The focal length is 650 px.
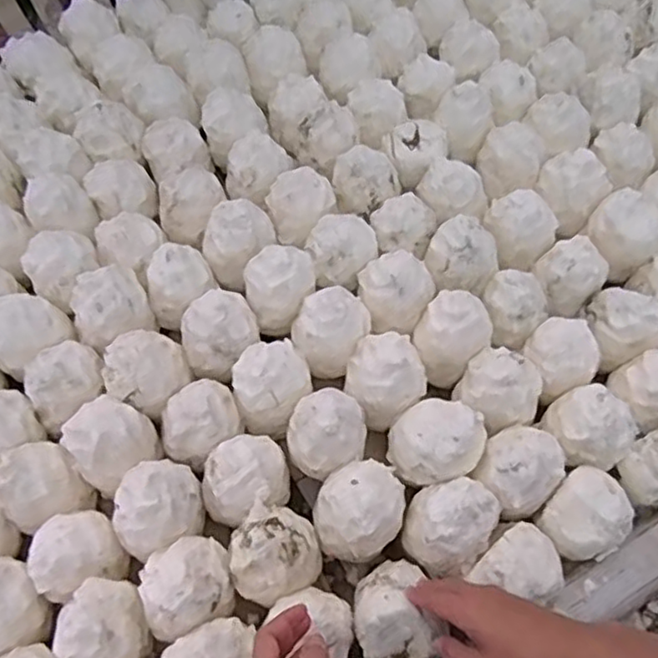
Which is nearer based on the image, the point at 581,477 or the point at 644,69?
the point at 581,477

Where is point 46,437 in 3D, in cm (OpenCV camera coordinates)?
(-30.2, 11.5, 69.4)

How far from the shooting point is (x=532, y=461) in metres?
0.63

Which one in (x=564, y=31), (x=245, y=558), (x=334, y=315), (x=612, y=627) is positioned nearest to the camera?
(x=612, y=627)

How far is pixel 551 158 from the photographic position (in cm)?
80.9

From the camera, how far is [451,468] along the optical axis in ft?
2.10

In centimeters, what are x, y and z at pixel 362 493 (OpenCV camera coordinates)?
(3.3, 15.9, 62.8)

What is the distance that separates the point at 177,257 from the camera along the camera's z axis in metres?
0.73

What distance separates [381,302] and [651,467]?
0.32 metres

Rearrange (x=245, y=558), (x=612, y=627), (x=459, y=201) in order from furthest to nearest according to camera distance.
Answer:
(x=459, y=201), (x=245, y=558), (x=612, y=627)

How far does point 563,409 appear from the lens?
0.67 metres

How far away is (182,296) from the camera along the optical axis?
0.73 metres

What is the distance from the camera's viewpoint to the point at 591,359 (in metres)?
0.69

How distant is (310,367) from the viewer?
73.2 centimetres

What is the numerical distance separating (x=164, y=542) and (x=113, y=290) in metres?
0.27

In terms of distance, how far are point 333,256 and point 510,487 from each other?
30.8cm

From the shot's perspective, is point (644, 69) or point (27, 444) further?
point (644, 69)

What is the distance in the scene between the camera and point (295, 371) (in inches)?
27.07

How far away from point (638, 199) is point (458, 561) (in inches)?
17.96

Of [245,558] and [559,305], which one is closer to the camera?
[245,558]

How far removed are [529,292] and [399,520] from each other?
0.28 metres

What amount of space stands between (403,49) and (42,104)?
48.2 centimetres

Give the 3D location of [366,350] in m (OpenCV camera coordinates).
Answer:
(0.040, 0.023, 0.693)
